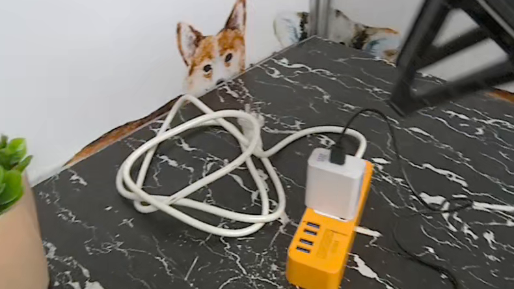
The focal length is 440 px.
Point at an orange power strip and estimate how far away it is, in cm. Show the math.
Location: (322, 241)
Edge pixels: (304, 216), (355, 231)
Size in the image = √((355 - 304)² + (231 - 216)²) = 53 px
Actual size ≈ 4.9 cm
Distance = focal length × actual size / size in the image = 440 × 4.9 / 53 = 40.7 cm
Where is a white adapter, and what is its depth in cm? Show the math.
Location: (335, 181)
Edge pixels: (307, 179), (361, 190)
Size in the image = √((361 - 307)² + (190 - 179)²) = 55 px
Actual size ≈ 5.1 cm
Distance = focal length × actual size / size in the image = 440 × 5.1 / 55 = 40.8 cm
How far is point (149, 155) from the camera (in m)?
0.54
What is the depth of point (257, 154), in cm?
53.7
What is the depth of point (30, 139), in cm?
52.6
